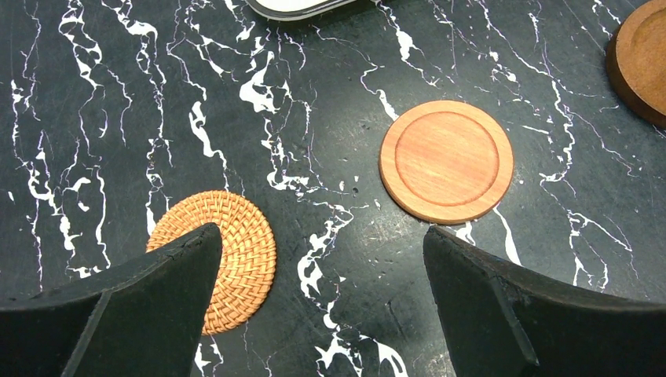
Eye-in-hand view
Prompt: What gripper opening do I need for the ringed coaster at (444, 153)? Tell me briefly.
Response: The true width of the ringed coaster at (444, 153) is 8.9cm.

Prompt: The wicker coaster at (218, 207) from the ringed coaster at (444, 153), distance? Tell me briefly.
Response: The wicker coaster at (218, 207) and the ringed coaster at (444, 153) are 16.5cm apart.

